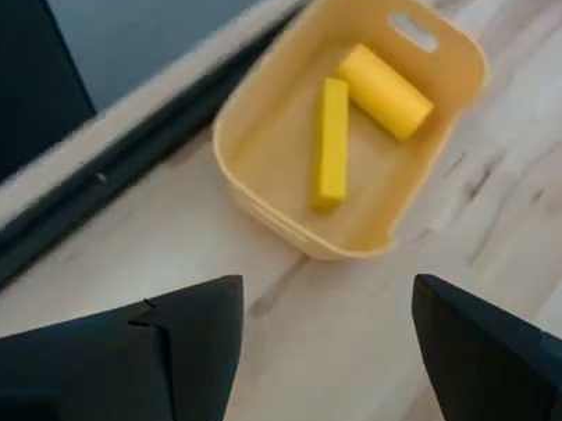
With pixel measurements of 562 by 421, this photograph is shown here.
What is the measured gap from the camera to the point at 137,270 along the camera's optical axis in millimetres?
244

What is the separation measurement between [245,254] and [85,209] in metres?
0.09

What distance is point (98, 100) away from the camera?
113.1 cm

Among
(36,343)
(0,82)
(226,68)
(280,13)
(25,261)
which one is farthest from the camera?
(0,82)

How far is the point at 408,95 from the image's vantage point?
0.27m

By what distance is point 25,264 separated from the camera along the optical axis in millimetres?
231

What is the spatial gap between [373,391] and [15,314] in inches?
7.56

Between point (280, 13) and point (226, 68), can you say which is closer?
point (226, 68)

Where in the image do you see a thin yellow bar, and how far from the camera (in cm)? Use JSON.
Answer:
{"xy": [331, 141], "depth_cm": 25.7}

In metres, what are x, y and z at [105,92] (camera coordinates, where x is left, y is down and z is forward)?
(0.441, -0.296, 1.140)

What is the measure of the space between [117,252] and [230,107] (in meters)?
0.10

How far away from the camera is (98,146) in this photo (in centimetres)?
24.6

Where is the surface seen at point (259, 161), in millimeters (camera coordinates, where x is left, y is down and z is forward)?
(13, -29, 271)

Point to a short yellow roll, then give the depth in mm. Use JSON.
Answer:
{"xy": [386, 92], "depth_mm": 271}

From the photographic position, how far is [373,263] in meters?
0.27

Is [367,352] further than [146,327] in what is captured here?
Yes

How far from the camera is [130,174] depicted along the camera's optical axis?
24.6 cm

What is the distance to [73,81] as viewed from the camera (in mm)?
894

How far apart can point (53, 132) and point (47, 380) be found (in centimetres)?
84.8
